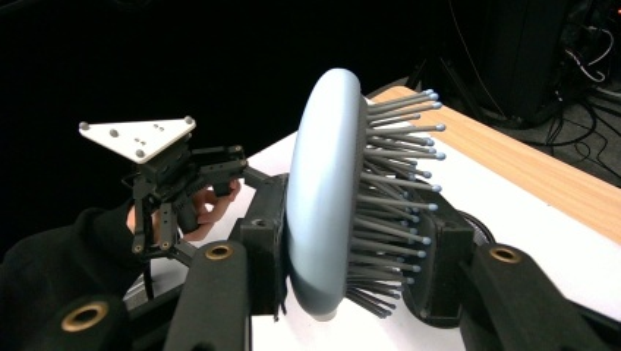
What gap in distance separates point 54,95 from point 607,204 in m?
1.171

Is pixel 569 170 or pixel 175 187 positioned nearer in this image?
pixel 175 187

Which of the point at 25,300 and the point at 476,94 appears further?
the point at 476,94

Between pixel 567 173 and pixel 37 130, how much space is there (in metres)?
1.185

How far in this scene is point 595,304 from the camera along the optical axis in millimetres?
316

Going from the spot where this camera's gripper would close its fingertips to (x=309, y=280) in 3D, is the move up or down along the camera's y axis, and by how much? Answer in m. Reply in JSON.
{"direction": "down", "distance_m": 0.018}

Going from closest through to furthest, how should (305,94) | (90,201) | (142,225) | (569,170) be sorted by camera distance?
(142,225)
(569,170)
(90,201)
(305,94)

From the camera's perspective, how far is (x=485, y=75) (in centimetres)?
136.0

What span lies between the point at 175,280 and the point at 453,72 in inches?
55.05

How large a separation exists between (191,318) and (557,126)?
1.717m

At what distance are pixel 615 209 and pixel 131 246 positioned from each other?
598 mm

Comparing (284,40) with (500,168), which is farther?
(284,40)

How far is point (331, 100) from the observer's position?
0.078 meters

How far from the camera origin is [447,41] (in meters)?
1.373

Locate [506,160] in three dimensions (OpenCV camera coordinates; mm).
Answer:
(305, -24, 493)

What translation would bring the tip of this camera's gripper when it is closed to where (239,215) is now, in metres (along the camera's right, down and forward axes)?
(-0.124, 0.060, 0.408)

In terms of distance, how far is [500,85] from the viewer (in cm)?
134.4

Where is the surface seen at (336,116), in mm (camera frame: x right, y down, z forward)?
(6, -14, 76)

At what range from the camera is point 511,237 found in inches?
15.11

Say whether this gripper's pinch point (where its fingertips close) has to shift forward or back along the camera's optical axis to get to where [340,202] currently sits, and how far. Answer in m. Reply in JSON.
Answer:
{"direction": "back", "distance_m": 0.041}

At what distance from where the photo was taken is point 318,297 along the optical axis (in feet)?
0.254

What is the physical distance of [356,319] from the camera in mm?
363

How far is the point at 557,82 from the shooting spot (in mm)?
1294

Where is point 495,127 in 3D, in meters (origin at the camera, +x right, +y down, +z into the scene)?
(0.833, -0.213, 1.421)

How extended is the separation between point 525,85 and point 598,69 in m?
0.318

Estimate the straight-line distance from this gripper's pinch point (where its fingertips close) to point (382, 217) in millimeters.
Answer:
26

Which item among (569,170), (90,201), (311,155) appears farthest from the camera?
(90,201)
